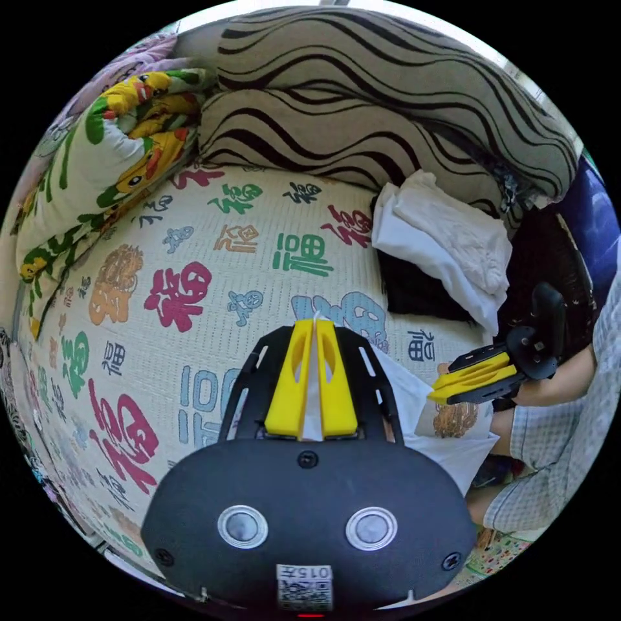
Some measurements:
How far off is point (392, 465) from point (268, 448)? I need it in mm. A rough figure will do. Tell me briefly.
Around 40 millimeters, point to point.
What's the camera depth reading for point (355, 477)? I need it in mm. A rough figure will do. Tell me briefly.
About 40 millimeters from the camera.
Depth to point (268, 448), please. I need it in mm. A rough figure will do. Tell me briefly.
Estimated at 48 millimeters.
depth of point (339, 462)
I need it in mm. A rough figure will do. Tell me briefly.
Close to 45 millimeters.
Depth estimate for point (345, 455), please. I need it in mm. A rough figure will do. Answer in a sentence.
It's 47 millimeters away.
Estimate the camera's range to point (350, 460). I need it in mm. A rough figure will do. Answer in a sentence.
The camera is 45 millimeters from point (350, 460).
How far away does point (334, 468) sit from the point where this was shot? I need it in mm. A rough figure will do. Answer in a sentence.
That's 43 millimeters.
